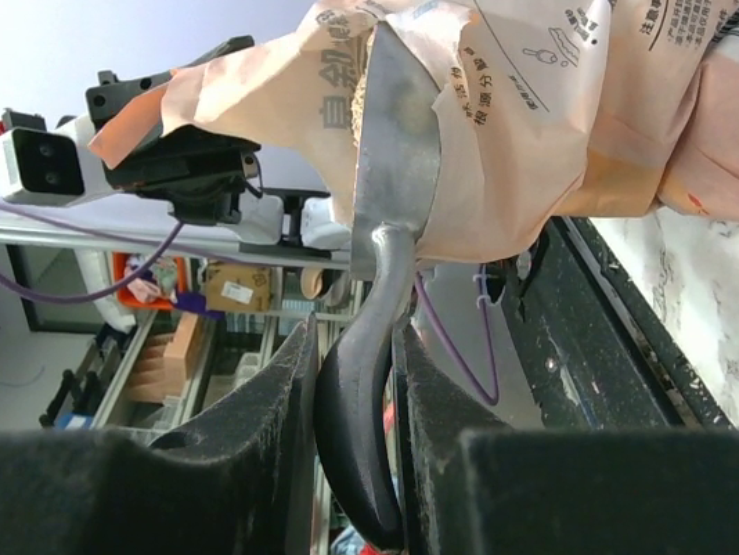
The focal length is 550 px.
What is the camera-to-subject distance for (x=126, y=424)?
8.057 feet

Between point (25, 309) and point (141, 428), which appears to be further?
point (25, 309)

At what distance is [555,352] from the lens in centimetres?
41.9

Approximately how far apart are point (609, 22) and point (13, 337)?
12.390 feet

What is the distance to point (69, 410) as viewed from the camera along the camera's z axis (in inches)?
96.92

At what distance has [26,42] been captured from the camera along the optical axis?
722mm

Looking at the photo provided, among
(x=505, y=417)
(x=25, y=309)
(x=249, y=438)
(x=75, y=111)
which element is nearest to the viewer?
(x=249, y=438)

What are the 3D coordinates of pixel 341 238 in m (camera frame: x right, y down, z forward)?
(-0.034, -0.048, 0.674)

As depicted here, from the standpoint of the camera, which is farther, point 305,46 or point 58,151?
point 58,151

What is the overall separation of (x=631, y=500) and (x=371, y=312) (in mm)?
107

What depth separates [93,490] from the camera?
3.3 cm

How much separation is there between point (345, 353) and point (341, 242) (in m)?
0.575

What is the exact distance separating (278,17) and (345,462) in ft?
2.359

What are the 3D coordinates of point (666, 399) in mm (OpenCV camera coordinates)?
(166, 68, 300)

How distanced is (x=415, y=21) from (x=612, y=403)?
26.8 centimetres

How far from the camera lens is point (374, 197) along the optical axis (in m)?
0.171

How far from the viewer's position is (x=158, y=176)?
350 mm

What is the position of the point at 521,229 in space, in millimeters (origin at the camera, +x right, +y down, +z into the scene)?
(56, -18, 200)

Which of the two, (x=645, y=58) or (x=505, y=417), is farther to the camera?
(x=505, y=417)

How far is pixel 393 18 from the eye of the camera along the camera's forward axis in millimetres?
189

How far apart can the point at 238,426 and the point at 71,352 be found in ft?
11.505

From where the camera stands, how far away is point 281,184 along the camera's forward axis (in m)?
0.810

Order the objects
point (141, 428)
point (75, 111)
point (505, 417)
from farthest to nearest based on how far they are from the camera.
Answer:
point (141, 428)
point (75, 111)
point (505, 417)
